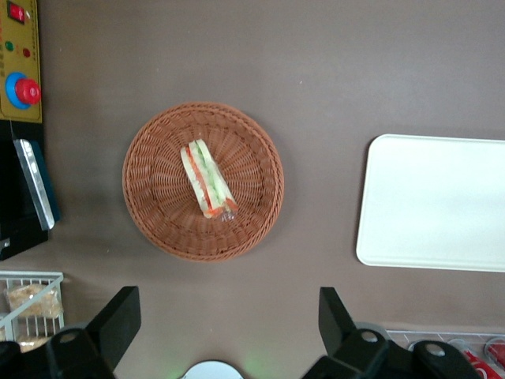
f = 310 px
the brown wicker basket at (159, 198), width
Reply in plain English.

Probably around 28.9 centimeters.

